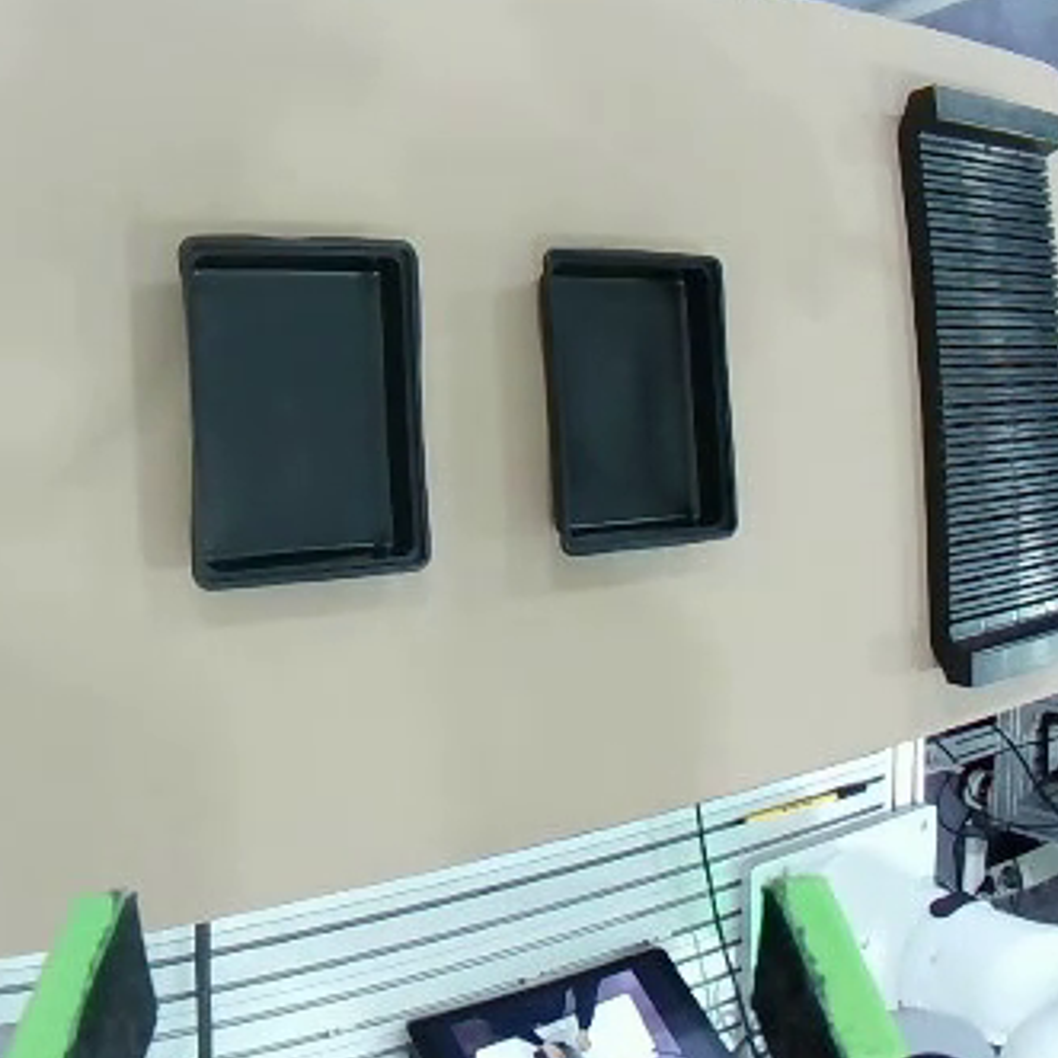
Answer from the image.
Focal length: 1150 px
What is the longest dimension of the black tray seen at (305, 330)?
0.189 metres
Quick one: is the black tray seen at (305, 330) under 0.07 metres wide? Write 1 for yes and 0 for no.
0
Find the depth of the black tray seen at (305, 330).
0.651 metres
